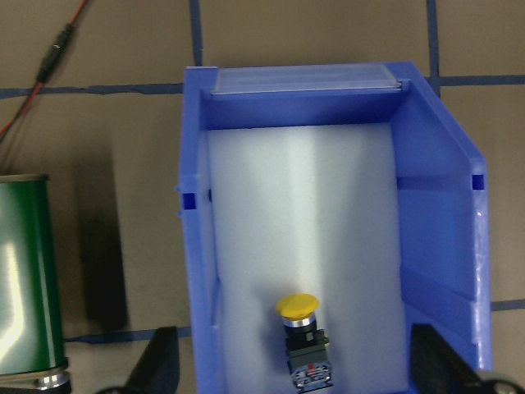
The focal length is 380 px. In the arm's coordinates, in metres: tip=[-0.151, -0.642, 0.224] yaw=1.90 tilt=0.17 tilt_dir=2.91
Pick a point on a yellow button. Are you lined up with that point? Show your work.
Yellow button: at (296, 307)
Spot straight below the gripper: (259, 267)
Gap right in the picture ≈ 0.029 m
Gap up in the picture ≈ -0.032 m
Picture right, in the arm's axes = (cos(yaw), sin(yaw)) = (cos(1.90), sin(1.90)) = (-0.323, 0.946)
Picture up, in the arm's axes = (-sin(yaw), cos(yaw)) = (-0.946, -0.323)
Move = gap right · picture right + gap up · picture up = 0.029 · (-0.323, 0.946) + (-0.032) · (-0.946, -0.323) = (0.021, 0.038) m
New position = tip + move = (-0.151, -0.642) + (0.021, 0.038) = (-0.130, -0.604) m
Distance to move = √(0.021² + 0.038²) = 0.043 m
Lined up (within 0.02 m)? 0.043 ≥ 0.02, so no
